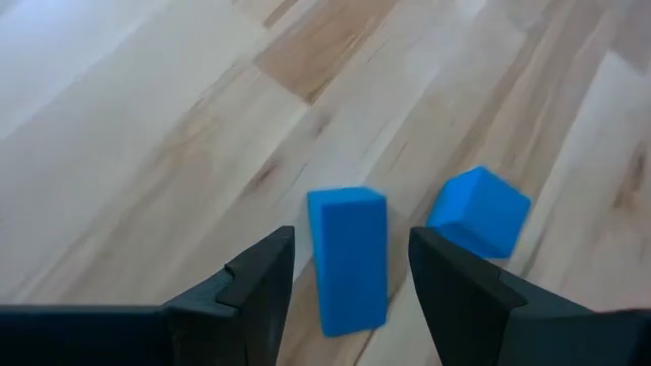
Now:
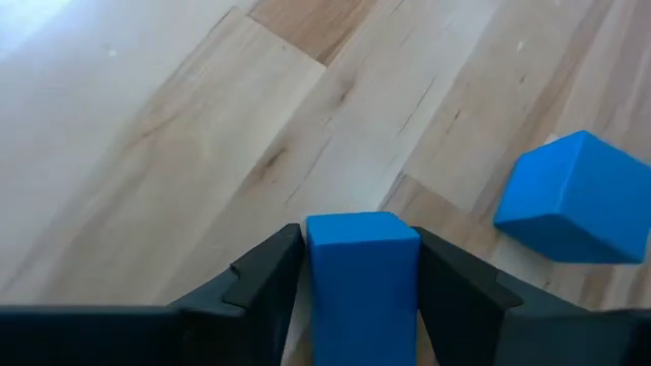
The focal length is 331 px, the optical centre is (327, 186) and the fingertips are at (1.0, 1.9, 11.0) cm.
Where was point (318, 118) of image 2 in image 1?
[302, 144]
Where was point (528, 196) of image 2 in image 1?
[447, 208]
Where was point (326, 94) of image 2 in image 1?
[308, 125]
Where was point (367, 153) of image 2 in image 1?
[337, 169]
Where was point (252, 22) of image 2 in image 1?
[256, 68]
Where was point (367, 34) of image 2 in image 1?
[342, 82]
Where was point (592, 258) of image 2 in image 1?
[480, 253]
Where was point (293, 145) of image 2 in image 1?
[282, 163]
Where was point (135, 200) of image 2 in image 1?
[159, 202]
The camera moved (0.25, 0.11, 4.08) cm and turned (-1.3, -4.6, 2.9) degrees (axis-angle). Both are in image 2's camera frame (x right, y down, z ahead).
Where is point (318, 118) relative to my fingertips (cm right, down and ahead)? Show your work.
Match in image 1: (302, 144)
Lens distortion: small
Without the rotation = (302, 144) rotated by (1.3, 4.6, -2.9) degrees = (326, 137)
Parallax in y = 137 - 118 = 19 px
Pixels from centre = 137 - 186 = -49 px
Depth = (focal length * move down - pixels from centre * move ahead) / parallax = (331 * 0.11 - (-49) * 4.08) / 19 = (36.41 - (-199.92)) / 19 = 236.33 / 19 = 12.4 cm
Right of the camera = (x - centre x) * depth / focal length = (318 - 327) * 12.4 / 331 = -0.3 cm
Down from the camera = (y - centre y) * depth / focal length = (118 - 186) * 12.4 / 331 = -2.5 cm
From the fingertips = (right, down, depth) - fingertips = (-0.3, -2.5, 12.4) - (1.0, 1.9, 11.0) = (-1.3, -4.4, 1.4) cm
Between the fingers? no
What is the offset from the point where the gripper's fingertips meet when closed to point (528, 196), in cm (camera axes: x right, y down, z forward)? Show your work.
Match in image 1: (447, 208)
Lens distortion: small
Without the rotation = (447, 208) rotated by (1.3, 4.6, -2.9) degrees = (479, 194)
Parallax in x = 479 - 528 = -49 px
Pixels from centre = 479 - 327 = 152 px
Depth = (focal length * move right - pixels from centre * move ahead) / parallax = (331 * 0.25 - 152 * 4.08) / (-49) = (82.75 - 620.16) / (-49) = -537.41 / (-49) = 11.0 cm
Right of the camera = (x - centre x) * depth / focal length = (528 - 327) * 11.0 / 331 = 6.7 cm
Down from the camera = (y - centre y) * depth / focal length = (196 - 186) * 11.0 / 331 = 0.3 cm
From the fingertips = (right, down, depth) - fingertips = (6.7, 0.3, 11.0) - (1.0, 1.9, 11.0) = (5.7, -1.6, 0.0) cm
Between the fingers? no
